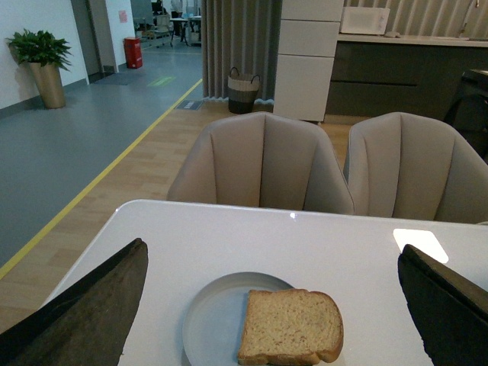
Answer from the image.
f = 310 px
### Point to the bread. If it isn't there, say 'missing'.
column 292, row 327

